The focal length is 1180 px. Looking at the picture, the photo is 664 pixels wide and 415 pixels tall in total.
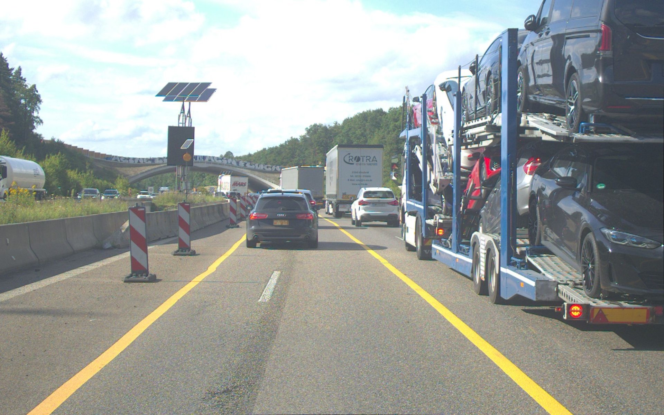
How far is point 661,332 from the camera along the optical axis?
10811mm

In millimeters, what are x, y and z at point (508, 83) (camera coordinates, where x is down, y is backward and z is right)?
(-1745, -17390, 2619)

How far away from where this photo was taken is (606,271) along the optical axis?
38.0 feet

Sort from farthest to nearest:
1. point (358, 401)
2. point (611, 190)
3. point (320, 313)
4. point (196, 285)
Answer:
point (196, 285) > point (320, 313) > point (611, 190) > point (358, 401)

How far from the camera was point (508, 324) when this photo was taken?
13603mm

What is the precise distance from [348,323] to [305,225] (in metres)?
16.0

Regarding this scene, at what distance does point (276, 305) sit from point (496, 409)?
7.41 metres

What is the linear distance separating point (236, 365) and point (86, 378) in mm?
1355

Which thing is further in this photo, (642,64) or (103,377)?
(642,64)

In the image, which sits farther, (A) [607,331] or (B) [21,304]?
(B) [21,304]

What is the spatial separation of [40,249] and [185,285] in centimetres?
593

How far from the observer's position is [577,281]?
12.8 meters

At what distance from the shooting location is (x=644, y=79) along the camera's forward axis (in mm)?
11259

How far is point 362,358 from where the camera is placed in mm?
10777

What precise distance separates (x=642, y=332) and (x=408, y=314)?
4238mm

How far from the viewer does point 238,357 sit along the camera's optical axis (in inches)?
424

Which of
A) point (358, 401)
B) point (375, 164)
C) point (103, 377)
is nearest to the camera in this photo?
point (358, 401)

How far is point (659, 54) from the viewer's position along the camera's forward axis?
1118 cm

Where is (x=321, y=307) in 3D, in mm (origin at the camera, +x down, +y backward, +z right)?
(1338, -15224, -102)

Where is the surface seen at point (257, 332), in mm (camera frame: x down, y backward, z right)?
(1359, -12540, -764)

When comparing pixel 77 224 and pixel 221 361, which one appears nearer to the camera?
pixel 221 361

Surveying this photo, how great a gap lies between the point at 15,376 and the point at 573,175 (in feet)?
22.6

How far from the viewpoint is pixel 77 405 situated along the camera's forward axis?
839 centimetres
